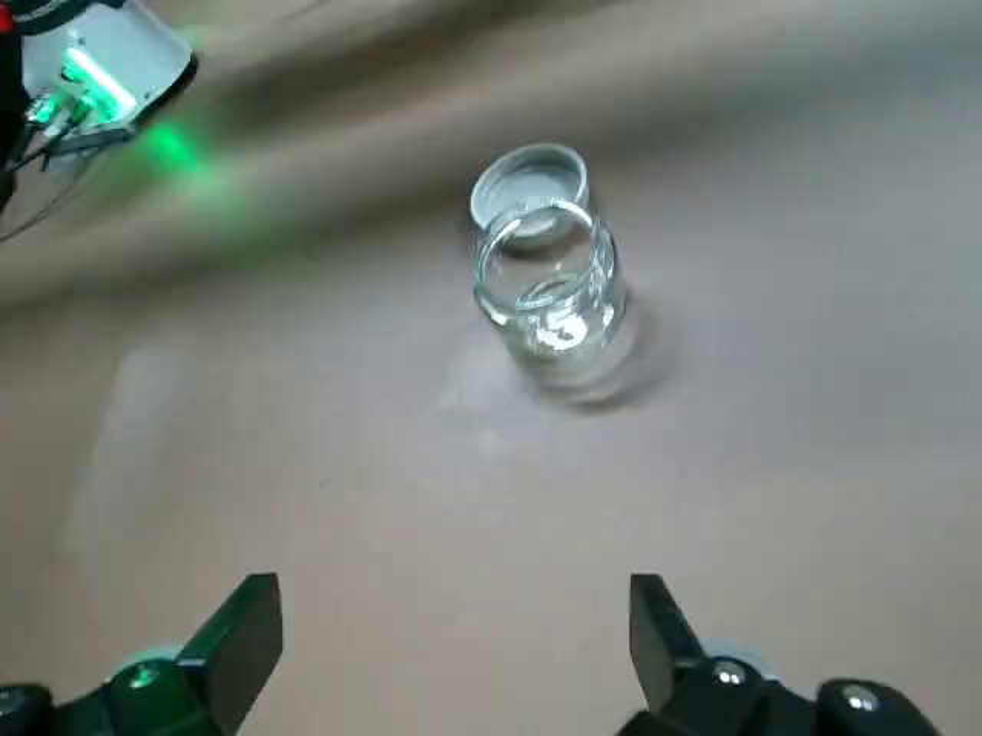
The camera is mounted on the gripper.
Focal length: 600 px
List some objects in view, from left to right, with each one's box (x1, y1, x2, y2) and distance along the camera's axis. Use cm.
1. white jar lid: [470, 144, 589, 250], 43.5 cm
2. clear glass jar: [474, 199, 628, 363], 40.0 cm

